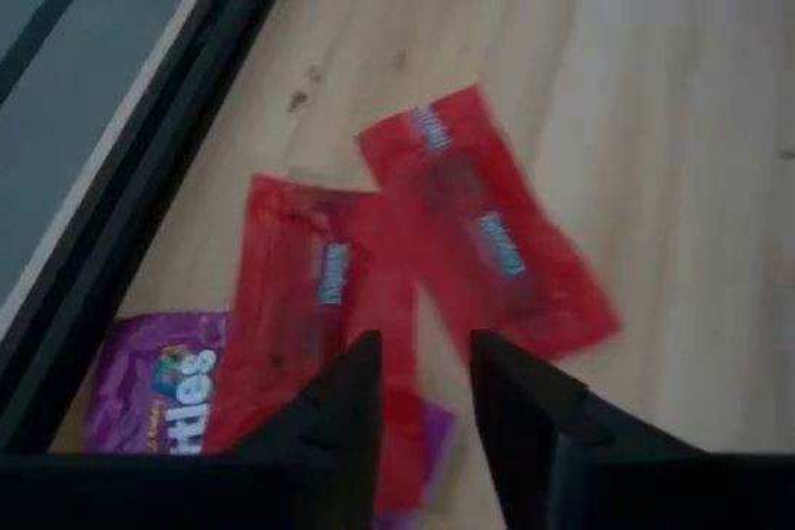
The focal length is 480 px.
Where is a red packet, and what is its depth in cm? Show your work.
Position in the image: (495, 262)
Edge pixels: (403, 114), (553, 358)
Size in the image = sqrt((553 - 403)^2 + (358 - 114)^2) = 286 px
Physical size ≈ 11.2 cm
Depth = focal length * physical size / size in the image = 480 * 11.2 / 286 = 18.8 cm
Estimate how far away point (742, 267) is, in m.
0.177
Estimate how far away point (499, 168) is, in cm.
18.8
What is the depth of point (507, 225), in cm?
17.8
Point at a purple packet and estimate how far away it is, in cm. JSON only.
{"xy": [147, 411], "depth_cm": 15.1}
